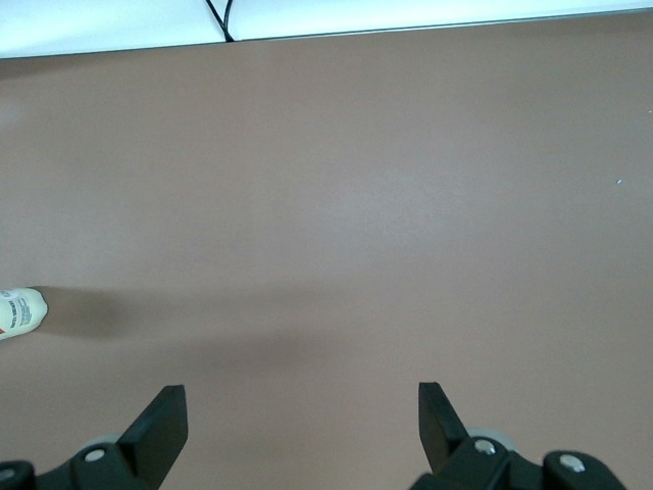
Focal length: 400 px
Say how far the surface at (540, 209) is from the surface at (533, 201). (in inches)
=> Around 0.7 inches.
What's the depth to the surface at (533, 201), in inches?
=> Maybe 24.3 inches.
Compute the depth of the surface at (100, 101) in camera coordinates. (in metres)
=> 0.628 metres from the camera.
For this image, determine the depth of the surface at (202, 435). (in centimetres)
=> Roughly 63.3 centimetres.
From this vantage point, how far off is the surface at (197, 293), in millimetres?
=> The depth is 629 millimetres.
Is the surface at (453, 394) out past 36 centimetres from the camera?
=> yes
